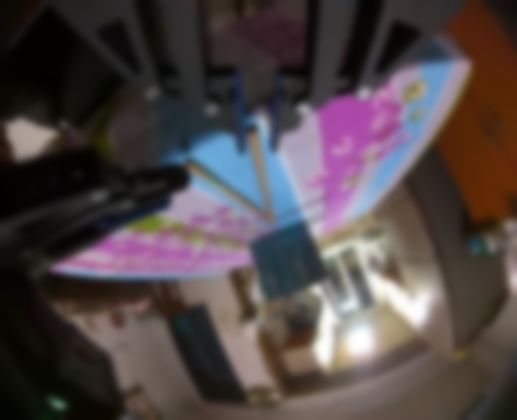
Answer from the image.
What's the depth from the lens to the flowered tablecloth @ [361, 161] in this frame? 247 millimetres
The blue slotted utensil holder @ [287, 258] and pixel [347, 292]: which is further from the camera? pixel [347, 292]
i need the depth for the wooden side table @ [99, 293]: 669 millimetres
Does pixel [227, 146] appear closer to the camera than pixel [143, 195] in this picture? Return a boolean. false
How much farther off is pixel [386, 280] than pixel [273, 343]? 878 millimetres
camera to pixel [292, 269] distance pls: 396 millimetres
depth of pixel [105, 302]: 683 millimetres
